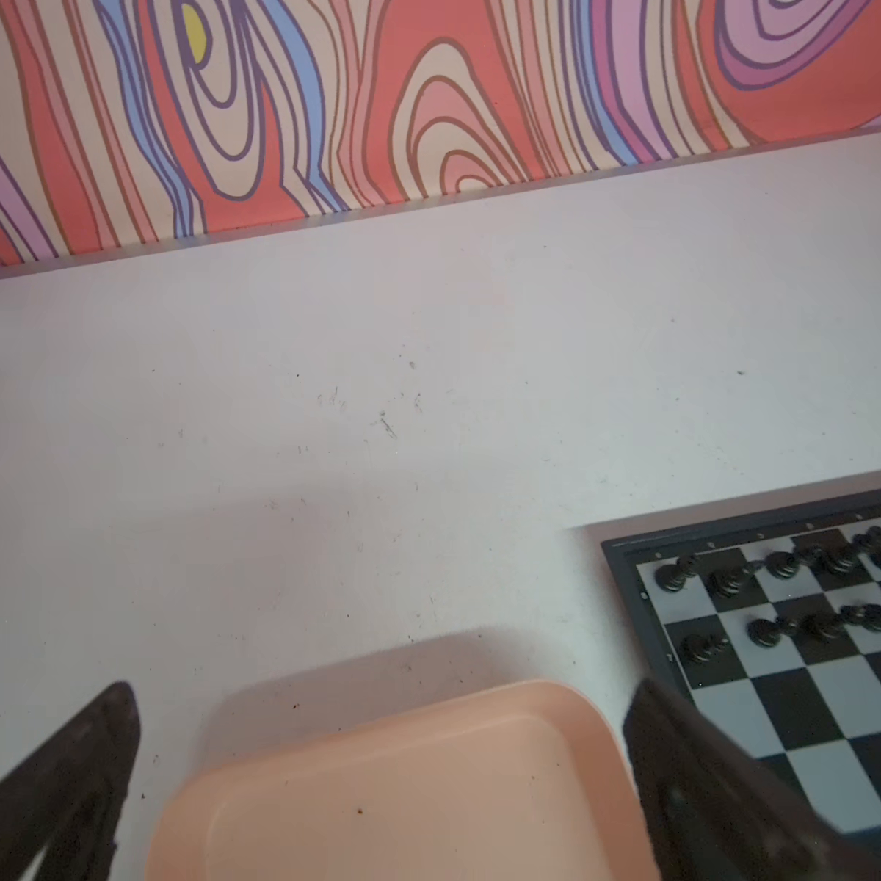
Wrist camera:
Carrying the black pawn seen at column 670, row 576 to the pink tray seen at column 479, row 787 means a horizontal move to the left in the frame.
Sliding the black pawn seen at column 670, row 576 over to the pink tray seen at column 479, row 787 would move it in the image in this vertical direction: down.
